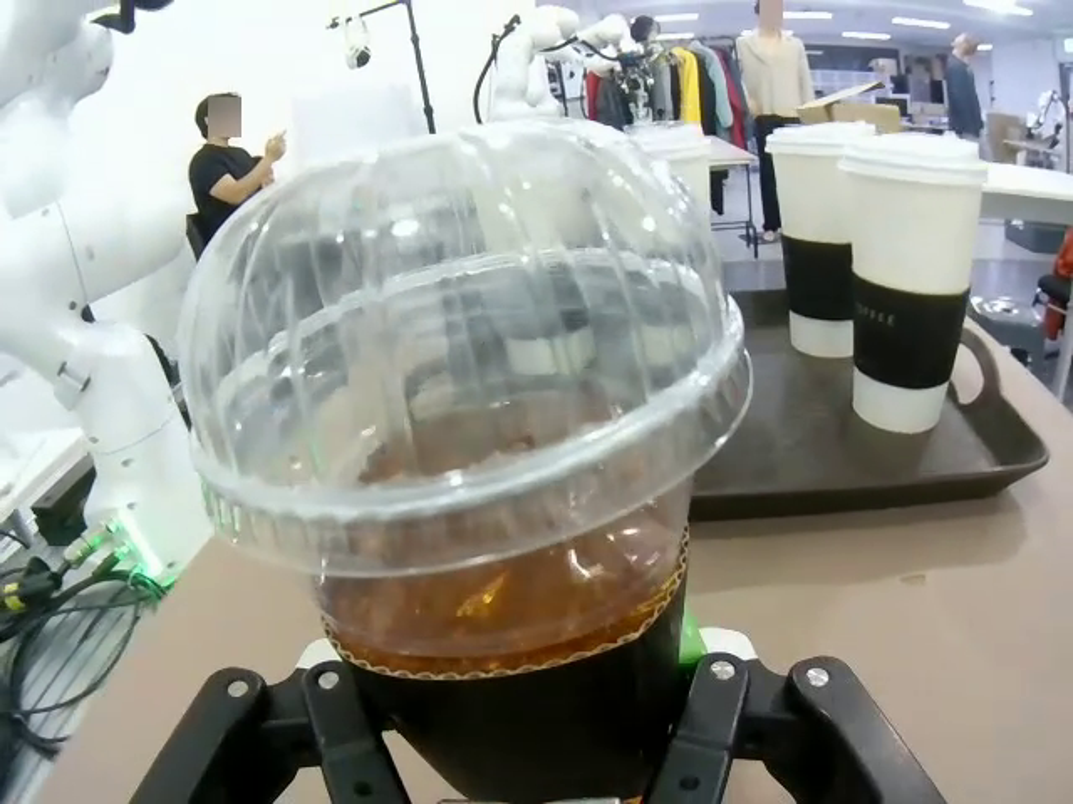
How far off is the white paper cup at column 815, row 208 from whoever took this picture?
Roughly 37.0 centimetres from the viewpoint.
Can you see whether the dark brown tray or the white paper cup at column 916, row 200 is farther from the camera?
That's the dark brown tray.
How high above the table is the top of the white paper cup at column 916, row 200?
It reaches 17.3 centimetres.
